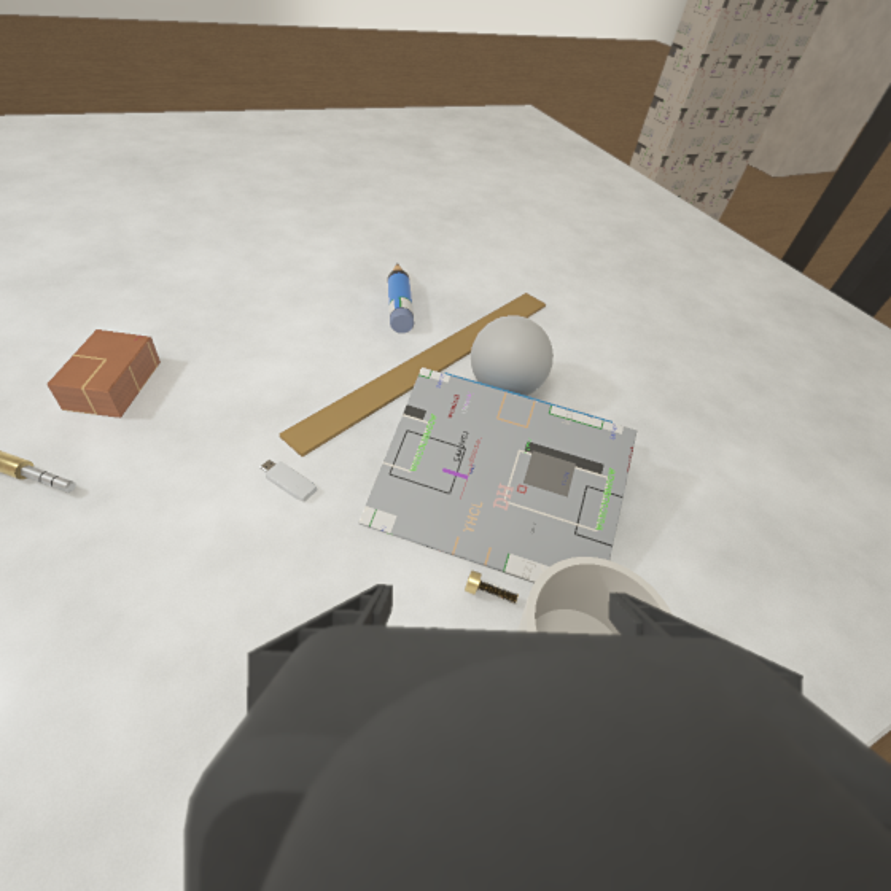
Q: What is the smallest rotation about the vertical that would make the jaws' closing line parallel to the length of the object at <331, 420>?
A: About 50°
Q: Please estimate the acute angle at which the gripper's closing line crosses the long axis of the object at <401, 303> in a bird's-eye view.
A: About 82°
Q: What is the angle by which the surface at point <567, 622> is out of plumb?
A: About 90°
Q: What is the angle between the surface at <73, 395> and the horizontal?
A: About 89°
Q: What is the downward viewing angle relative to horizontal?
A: About 47°
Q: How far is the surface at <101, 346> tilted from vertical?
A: About 90°
